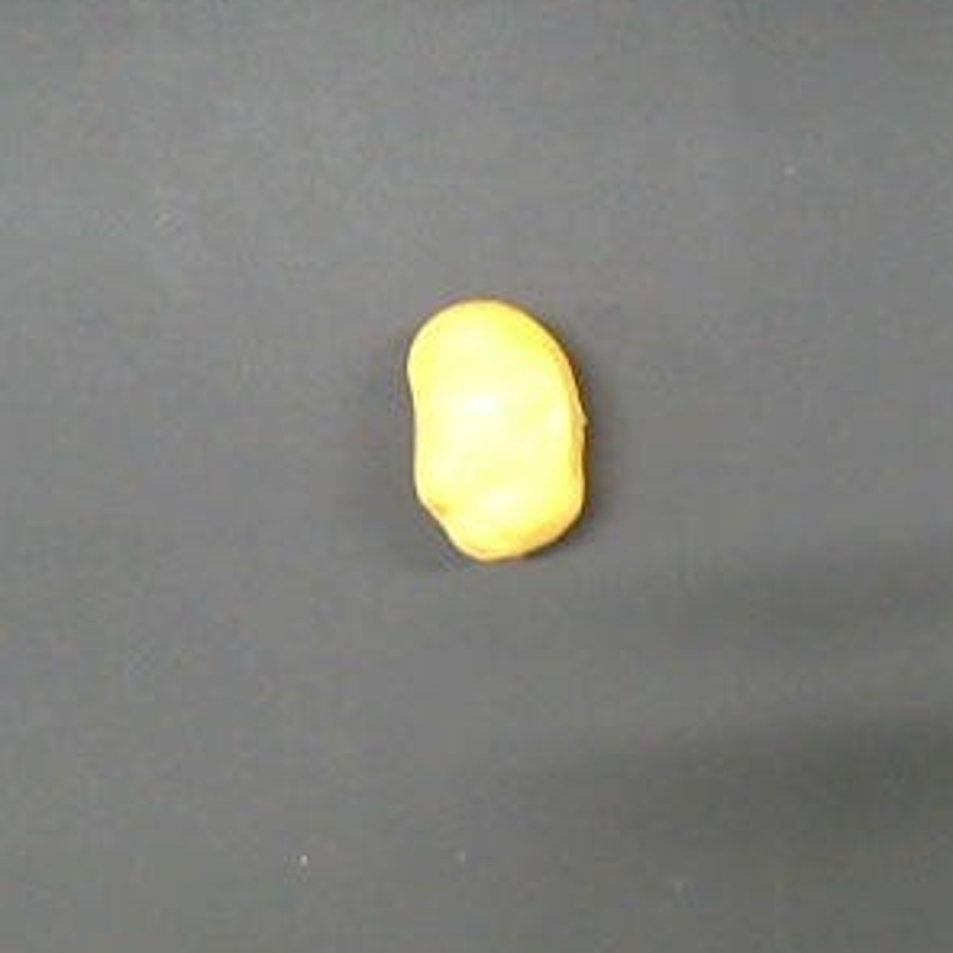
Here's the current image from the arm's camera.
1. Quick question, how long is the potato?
approximately 92 mm
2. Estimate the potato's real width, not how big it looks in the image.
approximately 62 mm
